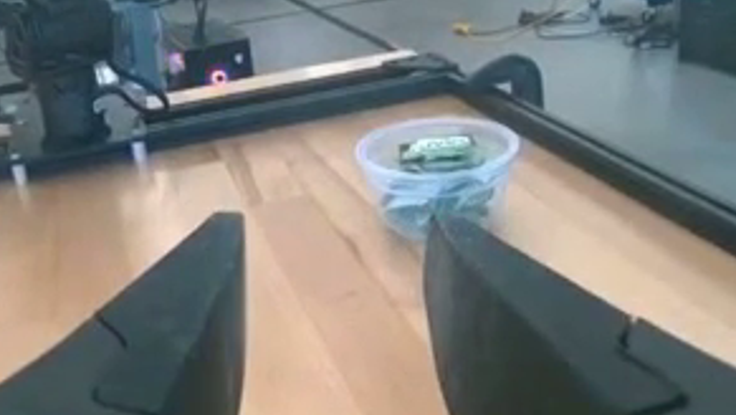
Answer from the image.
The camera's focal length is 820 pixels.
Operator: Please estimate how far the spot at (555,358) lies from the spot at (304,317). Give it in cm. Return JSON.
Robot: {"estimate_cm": 39.6}
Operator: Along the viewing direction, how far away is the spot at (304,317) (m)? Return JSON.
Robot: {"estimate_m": 0.467}
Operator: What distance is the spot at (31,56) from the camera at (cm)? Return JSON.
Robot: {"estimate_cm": 67.9}
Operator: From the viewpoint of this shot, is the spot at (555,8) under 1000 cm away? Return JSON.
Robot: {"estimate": true}
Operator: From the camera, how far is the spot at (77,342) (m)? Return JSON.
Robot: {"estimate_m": 0.071}
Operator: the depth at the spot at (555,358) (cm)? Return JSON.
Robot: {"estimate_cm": 7.7}
